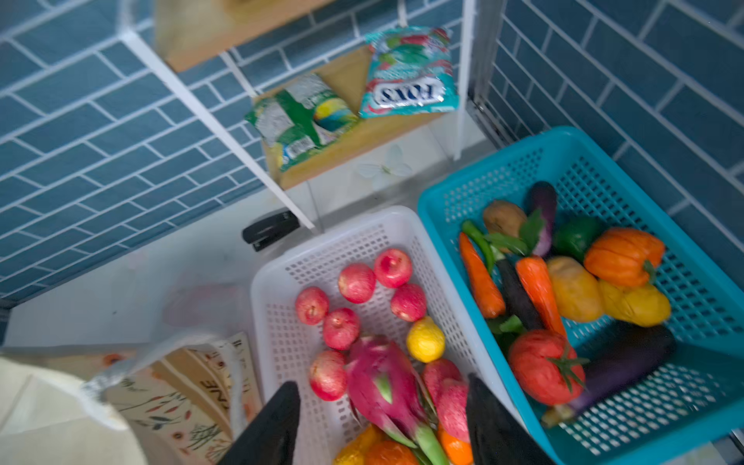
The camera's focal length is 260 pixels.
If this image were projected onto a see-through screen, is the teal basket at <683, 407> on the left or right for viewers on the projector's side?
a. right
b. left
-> a.
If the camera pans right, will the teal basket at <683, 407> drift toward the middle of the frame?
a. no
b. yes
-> b.
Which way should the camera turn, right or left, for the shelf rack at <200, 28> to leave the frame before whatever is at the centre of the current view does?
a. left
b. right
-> b.
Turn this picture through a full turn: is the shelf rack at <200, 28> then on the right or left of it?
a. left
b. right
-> a.
